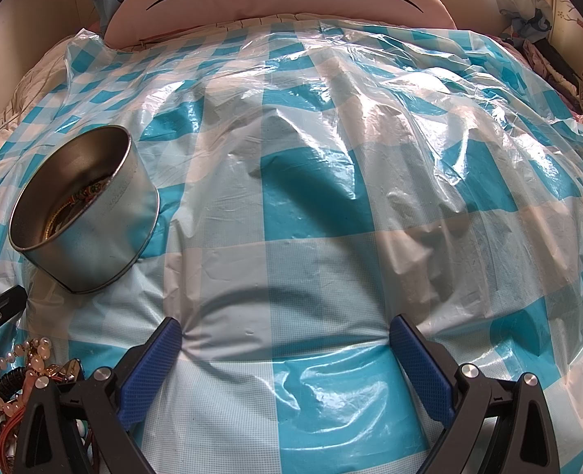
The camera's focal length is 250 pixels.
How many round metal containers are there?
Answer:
There is one round metal container.
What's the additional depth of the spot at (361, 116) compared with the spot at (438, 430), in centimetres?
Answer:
8.6
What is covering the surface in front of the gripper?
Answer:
A shiny checked plastic sheet
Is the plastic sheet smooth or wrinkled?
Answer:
Wrinkled
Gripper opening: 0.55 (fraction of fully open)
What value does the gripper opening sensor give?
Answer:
The gripper opening reads 0.55 of fully open.
